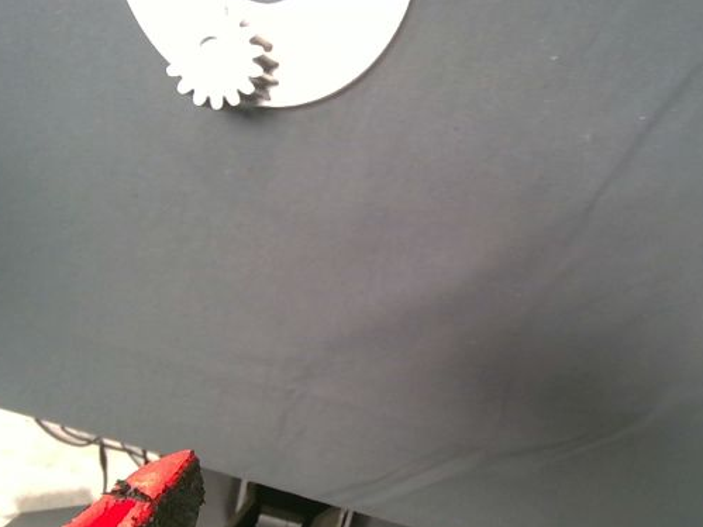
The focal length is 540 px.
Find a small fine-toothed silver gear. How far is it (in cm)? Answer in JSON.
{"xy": [226, 68], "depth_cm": 25.3}
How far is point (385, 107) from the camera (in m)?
0.267
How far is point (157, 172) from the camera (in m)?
0.281
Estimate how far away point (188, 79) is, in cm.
25.6
